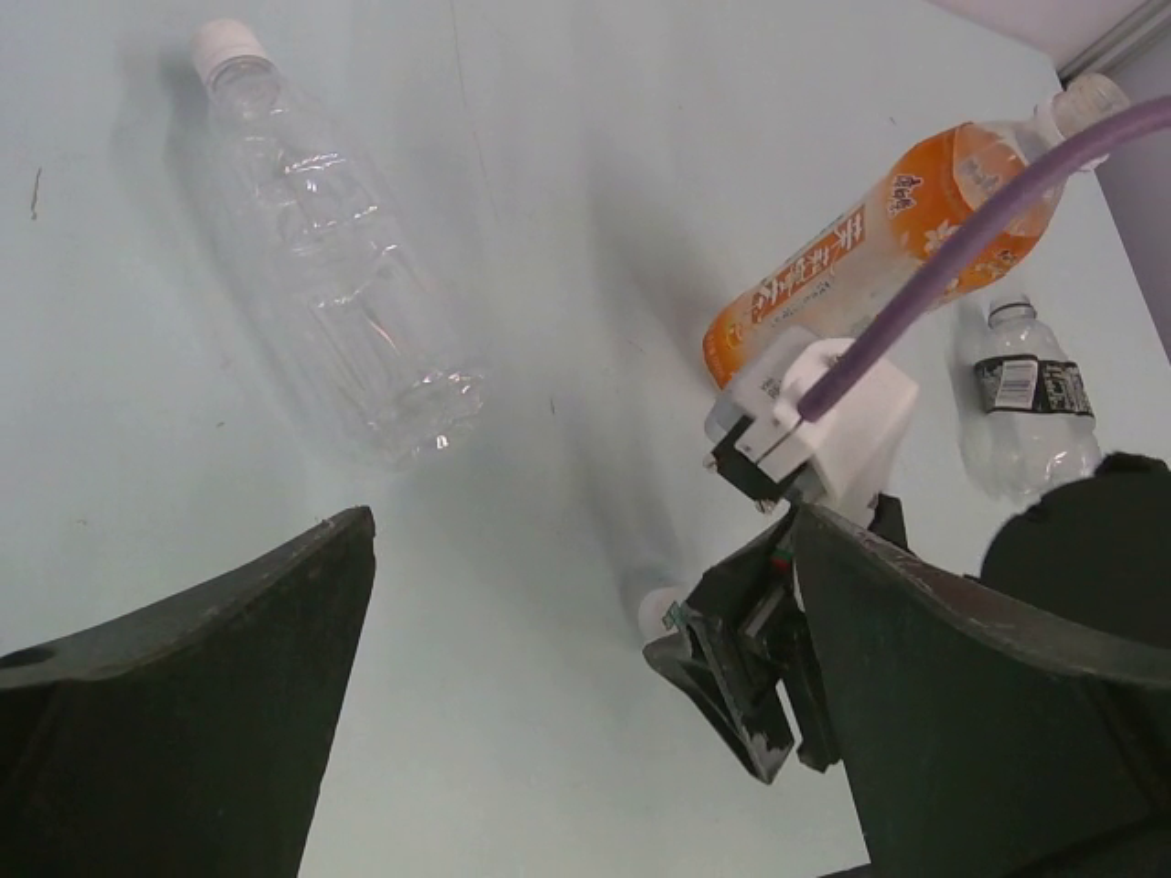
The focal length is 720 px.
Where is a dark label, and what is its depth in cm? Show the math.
Position in the image: (1021, 383)
Endpoints: (1031, 413), (1034, 358)
Size in the image = sqrt((1034 - 1031)^2 + (413 - 358)^2) = 55 px
True size ≈ 3.7 cm
Distance from the camera = focal length * true size / size in the image = 720 * 3.7 / 55 = 48.4 cm
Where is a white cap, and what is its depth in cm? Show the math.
Position in the image: (222, 41)
Endpoints: (193, 58), (252, 34)
Size in the image = sqrt((252 - 193)^2 + (58 - 34)^2) = 64 px
True size ≈ 2.8 cm
Distance from the camera = focal length * true size / size in the image = 720 * 2.8 / 64 = 31.5 cm
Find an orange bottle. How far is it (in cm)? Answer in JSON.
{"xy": [851, 269], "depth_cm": 31.5}
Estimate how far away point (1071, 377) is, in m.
0.473
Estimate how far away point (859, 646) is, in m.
0.117
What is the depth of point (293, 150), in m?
0.348
